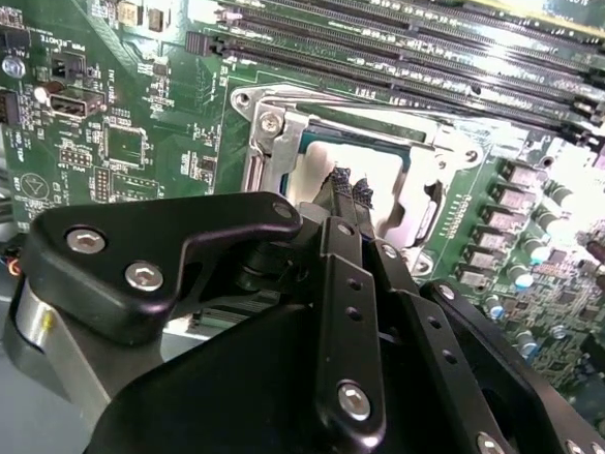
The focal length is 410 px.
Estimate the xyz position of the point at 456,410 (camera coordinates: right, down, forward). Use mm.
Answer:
(26, 31, 68)

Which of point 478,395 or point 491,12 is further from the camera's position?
point 491,12

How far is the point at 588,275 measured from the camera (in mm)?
191

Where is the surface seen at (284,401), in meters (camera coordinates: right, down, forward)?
(-0.003, 0.028, 0.066)

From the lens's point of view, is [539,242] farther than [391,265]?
Yes

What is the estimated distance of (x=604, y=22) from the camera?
5.46 inches

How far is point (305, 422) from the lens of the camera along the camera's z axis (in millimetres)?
61

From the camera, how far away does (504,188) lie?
0.167 m

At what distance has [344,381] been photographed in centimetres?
6.5

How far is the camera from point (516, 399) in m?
0.091

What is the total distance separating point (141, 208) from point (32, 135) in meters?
0.120

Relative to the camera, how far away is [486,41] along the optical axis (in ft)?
0.470

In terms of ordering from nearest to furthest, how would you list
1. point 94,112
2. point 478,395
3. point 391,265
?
1. point 478,395
2. point 391,265
3. point 94,112

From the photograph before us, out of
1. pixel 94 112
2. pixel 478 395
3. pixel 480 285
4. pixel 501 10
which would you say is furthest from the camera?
pixel 480 285

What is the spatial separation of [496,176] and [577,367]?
0.129 m

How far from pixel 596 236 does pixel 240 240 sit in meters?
0.167

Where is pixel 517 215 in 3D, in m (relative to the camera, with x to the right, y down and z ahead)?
(0.094, -0.005, 0.177)

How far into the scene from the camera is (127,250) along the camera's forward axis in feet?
0.246

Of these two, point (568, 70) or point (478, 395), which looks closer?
point (478, 395)

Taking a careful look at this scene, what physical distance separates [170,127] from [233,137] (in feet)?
0.084

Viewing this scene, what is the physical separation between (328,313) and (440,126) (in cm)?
11.0

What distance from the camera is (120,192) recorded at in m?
0.182

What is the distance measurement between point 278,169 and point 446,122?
6.8cm
